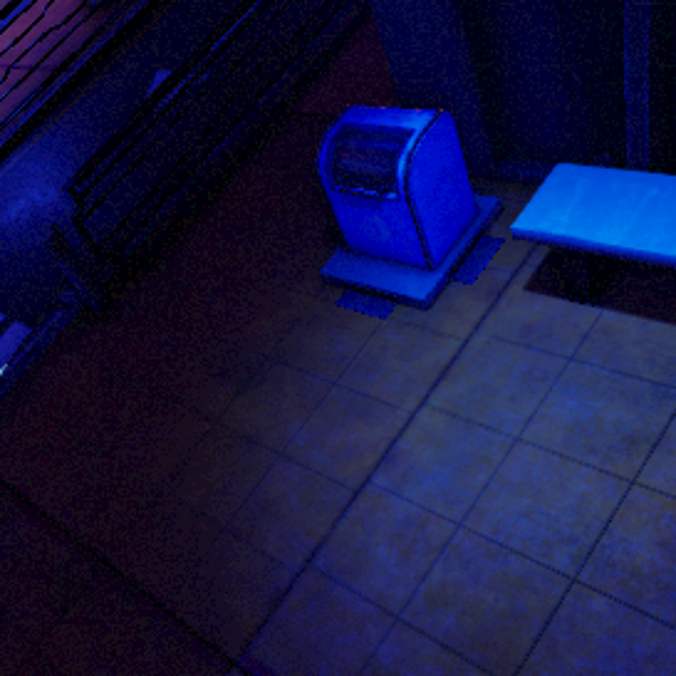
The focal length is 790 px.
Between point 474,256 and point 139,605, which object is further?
point 474,256

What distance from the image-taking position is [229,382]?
6.53 m

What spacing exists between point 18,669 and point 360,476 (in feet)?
9.26

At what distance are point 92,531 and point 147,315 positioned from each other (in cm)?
230

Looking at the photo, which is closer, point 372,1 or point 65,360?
point 372,1

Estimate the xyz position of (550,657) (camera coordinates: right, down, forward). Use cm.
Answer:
(108, 172, 452)

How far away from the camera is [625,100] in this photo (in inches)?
236

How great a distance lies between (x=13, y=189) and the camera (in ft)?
34.2

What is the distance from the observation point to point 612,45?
5733mm

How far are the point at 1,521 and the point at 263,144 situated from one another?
4.80 meters

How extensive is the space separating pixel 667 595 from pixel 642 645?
31 cm

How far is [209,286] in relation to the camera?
7.42 metres

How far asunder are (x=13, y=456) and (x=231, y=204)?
337 cm

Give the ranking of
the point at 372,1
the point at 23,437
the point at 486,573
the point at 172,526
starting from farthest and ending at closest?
1. the point at 23,437
2. the point at 372,1
3. the point at 172,526
4. the point at 486,573

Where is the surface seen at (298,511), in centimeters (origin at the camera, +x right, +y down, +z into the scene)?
(-32, 122, 553)

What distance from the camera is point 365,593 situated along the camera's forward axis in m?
5.02

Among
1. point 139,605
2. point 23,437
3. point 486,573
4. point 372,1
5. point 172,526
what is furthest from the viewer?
point 23,437

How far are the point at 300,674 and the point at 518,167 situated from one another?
439 centimetres

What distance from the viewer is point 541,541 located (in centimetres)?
496

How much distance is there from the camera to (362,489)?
18.1 ft

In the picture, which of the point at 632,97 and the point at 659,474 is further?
the point at 632,97

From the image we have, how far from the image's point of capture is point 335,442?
230 inches

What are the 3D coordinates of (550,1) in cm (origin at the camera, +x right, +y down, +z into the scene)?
(132, -221, 581)
